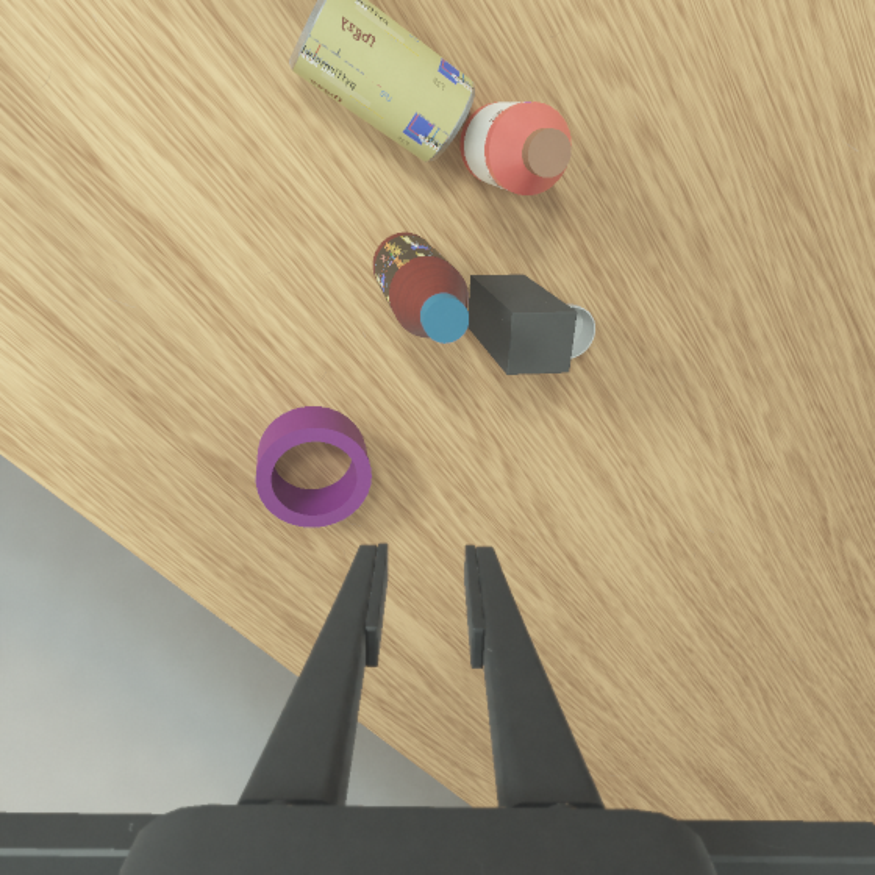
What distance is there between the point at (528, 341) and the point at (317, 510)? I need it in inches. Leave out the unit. 10.3
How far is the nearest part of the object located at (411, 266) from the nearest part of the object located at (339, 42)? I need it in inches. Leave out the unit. 2.3
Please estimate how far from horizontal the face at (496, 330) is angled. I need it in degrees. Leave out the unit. 90
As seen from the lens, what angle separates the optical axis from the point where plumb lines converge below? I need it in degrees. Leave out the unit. 29
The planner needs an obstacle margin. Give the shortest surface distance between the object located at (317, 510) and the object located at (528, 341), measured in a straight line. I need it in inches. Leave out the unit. 5.5
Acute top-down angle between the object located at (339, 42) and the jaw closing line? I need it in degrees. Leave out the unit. 31
